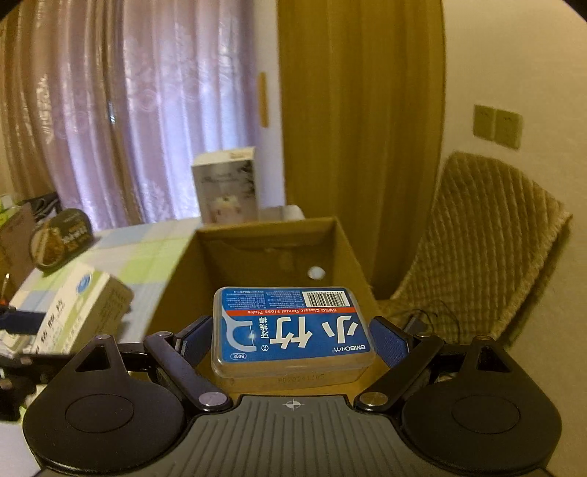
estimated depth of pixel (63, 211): 52.1 centimetres
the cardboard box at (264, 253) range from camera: 41.1 centimetres
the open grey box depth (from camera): not in view
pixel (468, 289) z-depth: 60.4 centimetres
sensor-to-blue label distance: 11.2 centimetres
